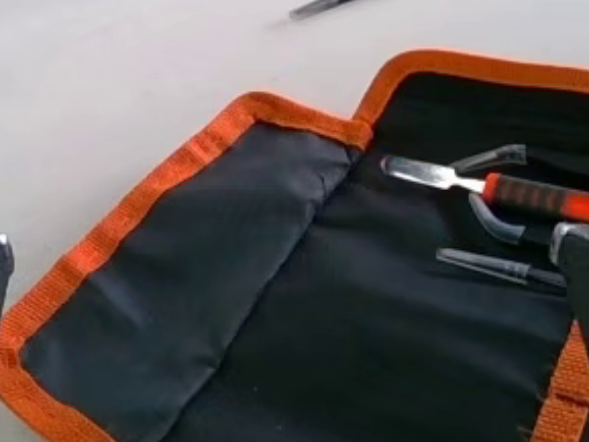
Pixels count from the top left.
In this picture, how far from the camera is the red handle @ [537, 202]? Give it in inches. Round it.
10

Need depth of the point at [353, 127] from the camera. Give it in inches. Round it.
11

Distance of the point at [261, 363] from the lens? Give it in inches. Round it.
9

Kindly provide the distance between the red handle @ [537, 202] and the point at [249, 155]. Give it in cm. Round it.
9

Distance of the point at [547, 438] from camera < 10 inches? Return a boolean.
True

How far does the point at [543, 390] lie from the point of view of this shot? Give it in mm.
201

